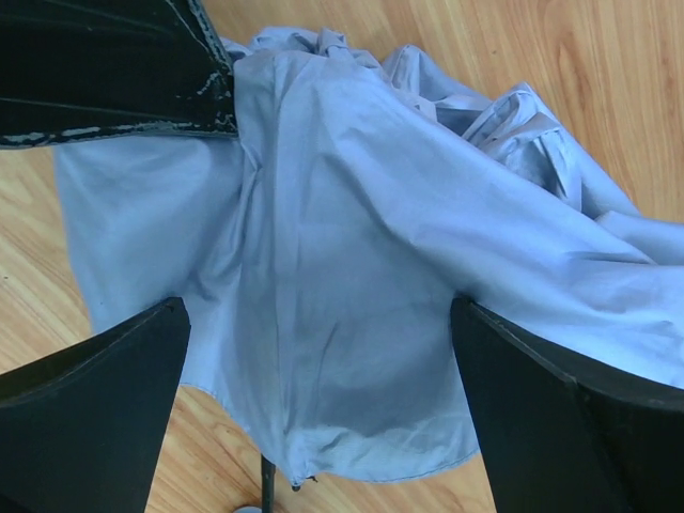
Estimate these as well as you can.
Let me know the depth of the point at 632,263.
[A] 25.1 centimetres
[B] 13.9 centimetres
[B] 13.9 centimetres
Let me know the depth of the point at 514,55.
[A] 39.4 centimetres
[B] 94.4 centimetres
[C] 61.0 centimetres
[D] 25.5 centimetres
[D] 25.5 centimetres
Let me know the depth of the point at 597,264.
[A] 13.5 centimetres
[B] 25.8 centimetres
[A] 13.5 centimetres
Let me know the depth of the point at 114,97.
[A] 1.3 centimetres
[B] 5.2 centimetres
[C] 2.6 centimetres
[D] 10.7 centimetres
[D] 10.7 centimetres
